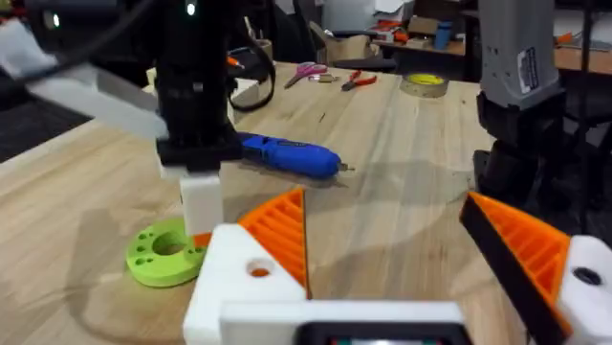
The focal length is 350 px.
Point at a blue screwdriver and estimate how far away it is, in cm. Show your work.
Position in the image: (302, 158)
Opposite edges: (291, 171), (298, 142)
Size in pixels = √((298 − 291)² + (171 − 142)²) = 30 px
Physical size ≈ 4.3 cm
Depth = focal length × physical size ÷ size in pixels = 350 × 4.3 ÷ 30 = 50.2 cm
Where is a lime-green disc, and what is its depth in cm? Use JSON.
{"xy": [164, 258], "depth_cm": 35.1}
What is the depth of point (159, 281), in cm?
33.7
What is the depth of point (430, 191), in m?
0.488
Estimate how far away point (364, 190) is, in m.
0.489
